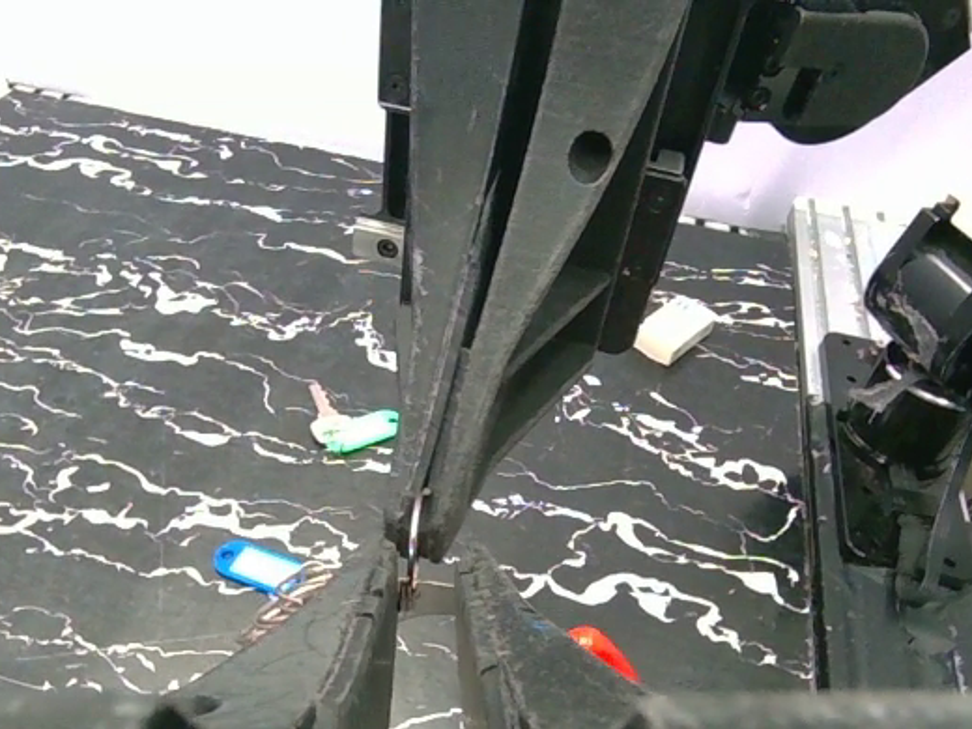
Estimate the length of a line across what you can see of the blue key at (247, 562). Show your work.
Physical size ≈ 4.7 cm
Edges: (216, 552), (301, 581)
Size in the image = sqrt((301 - 216)^2 + (581 - 552)^2) = 90 px
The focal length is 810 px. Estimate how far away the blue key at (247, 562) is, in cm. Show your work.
Depth = focal length * physical size / size in the image = 810 * 4.7 / 90 = 42.3 cm
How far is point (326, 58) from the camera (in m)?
0.688
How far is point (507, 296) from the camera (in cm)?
15.0
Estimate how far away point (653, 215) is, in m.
0.179
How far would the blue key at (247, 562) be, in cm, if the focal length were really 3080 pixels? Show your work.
Depth = focal length * physical size / size in the image = 3080 * 4.7 / 90 = 160.8 cm
